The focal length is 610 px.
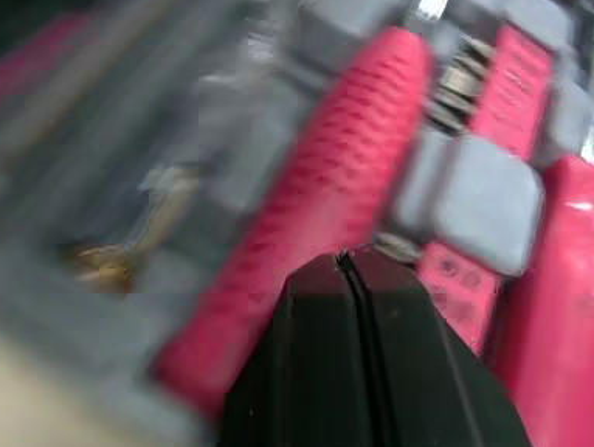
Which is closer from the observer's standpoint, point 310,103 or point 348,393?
point 348,393

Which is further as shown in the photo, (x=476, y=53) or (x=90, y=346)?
(x=476, y=53)

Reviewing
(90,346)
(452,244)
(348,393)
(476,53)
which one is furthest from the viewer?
(476,53)

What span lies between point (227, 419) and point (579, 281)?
85 millimetres

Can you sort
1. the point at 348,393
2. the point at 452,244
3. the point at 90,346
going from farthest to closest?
1. the point at 452,244
2. the point at 90,346
3. the point at 348,393

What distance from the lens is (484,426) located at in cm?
6.0

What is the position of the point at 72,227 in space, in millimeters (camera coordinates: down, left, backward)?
(1, 38, -101)

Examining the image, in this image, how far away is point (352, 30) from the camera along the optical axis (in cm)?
13.9

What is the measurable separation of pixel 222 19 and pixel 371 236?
5.8cm

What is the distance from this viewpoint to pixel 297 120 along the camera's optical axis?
0.130 meters

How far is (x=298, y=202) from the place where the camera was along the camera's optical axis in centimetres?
11.4

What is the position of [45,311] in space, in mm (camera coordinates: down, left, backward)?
(14, 39, -95)

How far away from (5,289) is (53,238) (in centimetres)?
1.1

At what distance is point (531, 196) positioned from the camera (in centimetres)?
13.0

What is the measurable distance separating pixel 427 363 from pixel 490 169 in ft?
0.252

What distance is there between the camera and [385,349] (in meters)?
0.064

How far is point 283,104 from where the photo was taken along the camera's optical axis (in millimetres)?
130

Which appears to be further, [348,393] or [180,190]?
[180,190]

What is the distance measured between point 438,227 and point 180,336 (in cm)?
5.4

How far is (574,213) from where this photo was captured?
0.131 metres

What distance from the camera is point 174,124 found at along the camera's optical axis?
117 mm

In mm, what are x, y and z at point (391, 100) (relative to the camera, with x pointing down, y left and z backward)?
(-27, -20, -130)
